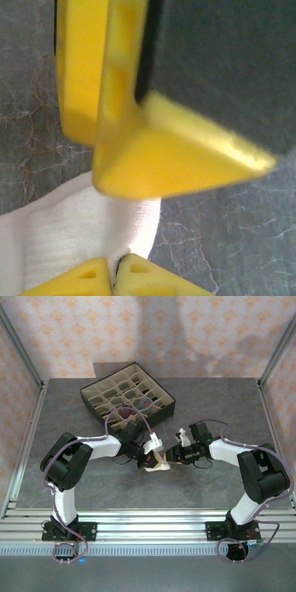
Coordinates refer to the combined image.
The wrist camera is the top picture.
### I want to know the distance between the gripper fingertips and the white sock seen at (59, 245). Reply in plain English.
Right now, the white sock seen at (59, 245) is 2.4 centimetres from the gripper tips.

